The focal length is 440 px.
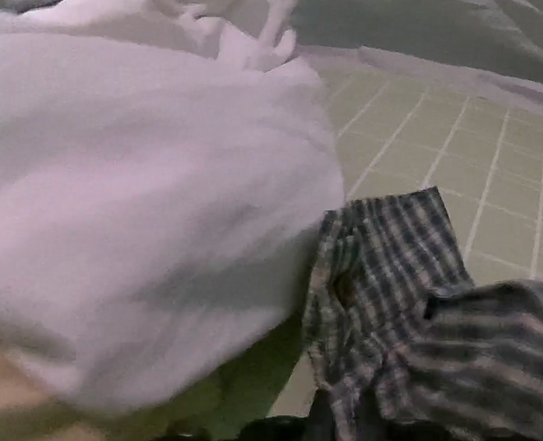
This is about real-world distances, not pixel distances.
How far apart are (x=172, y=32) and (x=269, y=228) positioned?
0.370 feet

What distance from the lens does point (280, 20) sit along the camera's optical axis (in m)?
0.279

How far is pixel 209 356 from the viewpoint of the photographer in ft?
0.428

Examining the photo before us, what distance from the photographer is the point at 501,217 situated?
23.2 cm

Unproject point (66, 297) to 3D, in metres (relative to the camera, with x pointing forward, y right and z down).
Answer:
(0.106, -0.054, 0.017)

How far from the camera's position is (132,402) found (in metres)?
0.115

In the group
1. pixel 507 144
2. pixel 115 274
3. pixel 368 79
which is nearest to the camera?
pixel 115 274

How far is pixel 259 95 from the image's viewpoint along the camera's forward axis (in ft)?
0.551

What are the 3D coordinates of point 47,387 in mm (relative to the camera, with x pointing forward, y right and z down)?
(103, -63, 41)

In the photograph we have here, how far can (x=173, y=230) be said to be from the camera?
0.126 m

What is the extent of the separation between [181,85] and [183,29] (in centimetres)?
8.1

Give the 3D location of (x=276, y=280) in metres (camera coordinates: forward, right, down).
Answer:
(0.155, 0.002, 0.021)

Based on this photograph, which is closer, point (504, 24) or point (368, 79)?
point (504, 24)

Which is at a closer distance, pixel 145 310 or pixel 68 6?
pixel 145 310

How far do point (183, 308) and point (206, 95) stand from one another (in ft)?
0.234

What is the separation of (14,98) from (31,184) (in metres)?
0.031

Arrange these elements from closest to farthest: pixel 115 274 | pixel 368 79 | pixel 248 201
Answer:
pixel 115 274, pixel 248 201, pixel 368 79

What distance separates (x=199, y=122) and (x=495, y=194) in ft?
0.632

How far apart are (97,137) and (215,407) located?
4.14 inches

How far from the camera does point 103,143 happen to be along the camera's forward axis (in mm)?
124

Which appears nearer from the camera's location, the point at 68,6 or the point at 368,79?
the point at 68,6

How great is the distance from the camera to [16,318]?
101 mm

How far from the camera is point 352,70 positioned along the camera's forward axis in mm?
411
